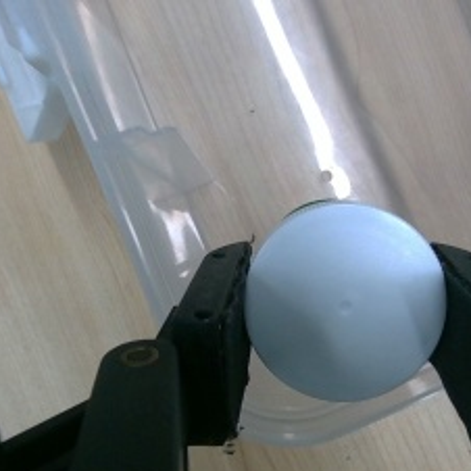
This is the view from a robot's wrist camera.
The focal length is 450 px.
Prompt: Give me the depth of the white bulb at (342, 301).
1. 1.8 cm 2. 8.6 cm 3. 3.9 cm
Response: 2.

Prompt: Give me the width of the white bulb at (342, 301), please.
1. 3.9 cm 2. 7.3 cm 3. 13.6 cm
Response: 1.

